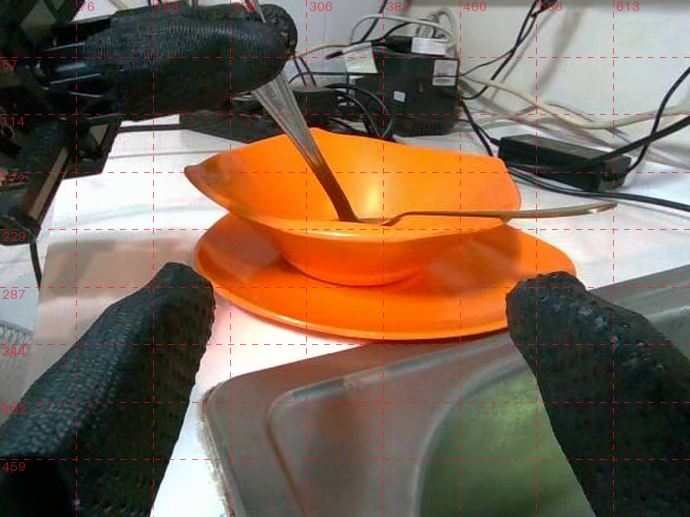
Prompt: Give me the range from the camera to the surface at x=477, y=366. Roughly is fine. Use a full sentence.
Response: The depth at the surface at x=477, y=366 is 0.23 m.

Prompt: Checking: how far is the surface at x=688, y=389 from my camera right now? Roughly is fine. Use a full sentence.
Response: The surface at x=688, y=389 sits 0.06 m from the camera.

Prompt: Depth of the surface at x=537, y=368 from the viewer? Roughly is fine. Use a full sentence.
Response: The depth at the surface at x=537, y=368 is 0.09 m.

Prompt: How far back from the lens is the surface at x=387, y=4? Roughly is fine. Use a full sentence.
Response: Looking through the camera, the surface at x=387, y=4 is about 0.80 m away.

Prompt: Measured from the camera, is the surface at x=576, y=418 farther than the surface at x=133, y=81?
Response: no

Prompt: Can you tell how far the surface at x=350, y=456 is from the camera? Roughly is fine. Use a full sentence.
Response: Looking through the camera, the surface at x=350, y=456 is about 0.17 m away.

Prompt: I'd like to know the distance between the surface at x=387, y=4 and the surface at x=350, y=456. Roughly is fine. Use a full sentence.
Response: Between the surface at x=387, y=4 and the surface at x=350, y=456, the distance is 0.81 m.

